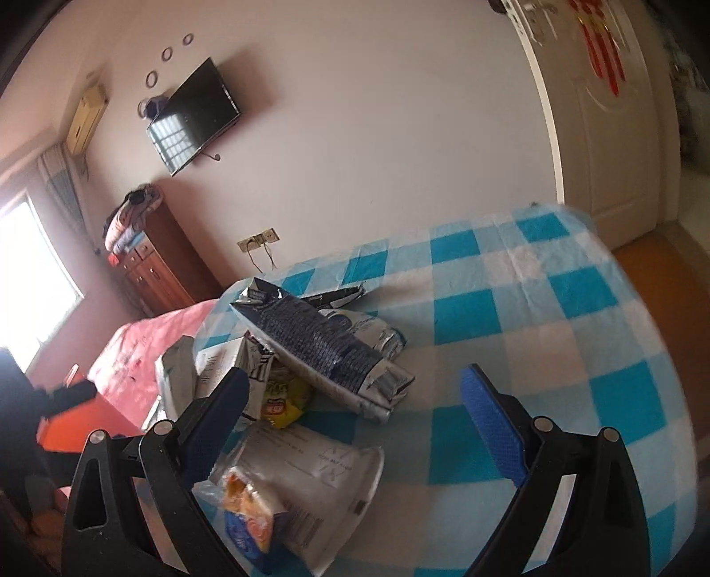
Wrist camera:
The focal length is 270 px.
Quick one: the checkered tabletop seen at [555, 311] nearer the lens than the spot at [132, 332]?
yes
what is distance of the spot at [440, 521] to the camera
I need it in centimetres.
It's roughly 10.9 centimetres from the lens.
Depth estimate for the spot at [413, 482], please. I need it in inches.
About 5.3 inches from the camera.
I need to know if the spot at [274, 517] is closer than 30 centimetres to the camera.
yes
